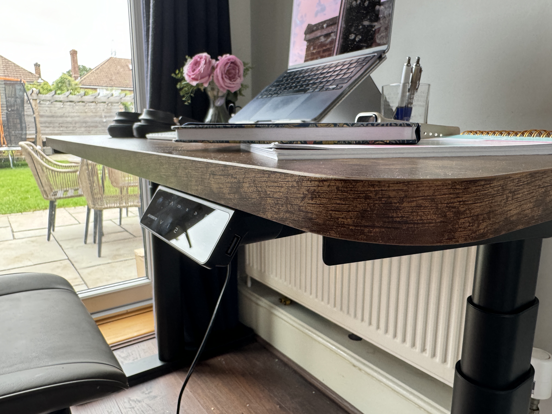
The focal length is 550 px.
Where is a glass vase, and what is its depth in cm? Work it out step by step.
Location: (216, 105)
Endpoints: (213, 81), (218, 123)
Size in pixels = sqrt((218 - 213)^2 + (123 - 81)^2) = 42 px
Real size ≈ 9.3 cm
Distance from the camera = focal length * real size / size in pixels = 550 * 9.3 / 42 = 121.8 cm
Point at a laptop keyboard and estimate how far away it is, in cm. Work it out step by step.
Location: (316, 78)
Endpoints: (259, 96), (375, 54)
Size in pixels = sqrt((375 - 259)^2 + (96 - 54)^2) = 123 px
Real size ≈ 19.9 cm
Distance from the camera = focal length * real size / size in pixels = 550 * 19.9 / 123 = 89.0 cm
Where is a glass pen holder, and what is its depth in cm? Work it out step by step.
Location: (405, 102)
Endpoints: (381, 100), (428, 105)
Size in pixels = sqrt((428 - 381)^2 + (105 - 100)^2) = 47 px
Real size ≈ 7.4 cm
Distance from the camera = focal length * real size / size in pixels = 550 * 7.4 / 47 = 86.6 cm
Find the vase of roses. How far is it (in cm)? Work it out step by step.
Location: (213, 82)
Endpoints: (176, 70), (243, 93)
Size in pixels = sqrt((243 - 176)^2 + (93 - 70)^2) = 71 px
Real size ≈ 15.3 cm
Distance from the camera = focal length * real size / size in pixels = 550 * 15.3 / 71 = 118.5 cm
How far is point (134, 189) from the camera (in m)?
1.73
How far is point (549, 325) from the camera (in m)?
0.92
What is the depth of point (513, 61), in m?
0.89
